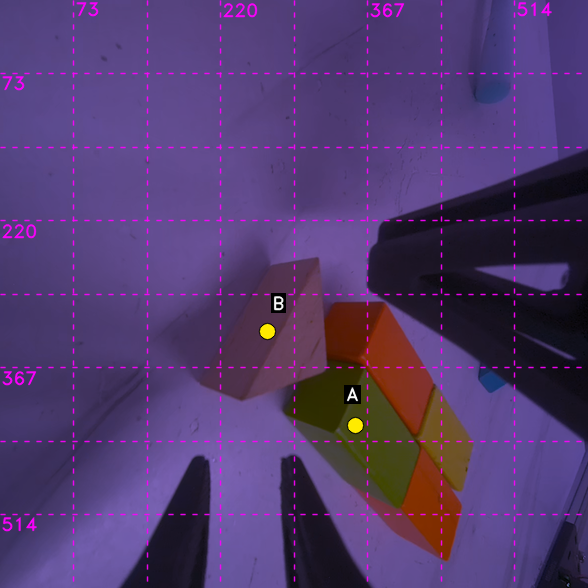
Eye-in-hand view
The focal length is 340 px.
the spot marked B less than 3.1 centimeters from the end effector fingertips no
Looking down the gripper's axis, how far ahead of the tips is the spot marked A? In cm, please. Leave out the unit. 3.4
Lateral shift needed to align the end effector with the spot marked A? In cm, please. right: 4.2
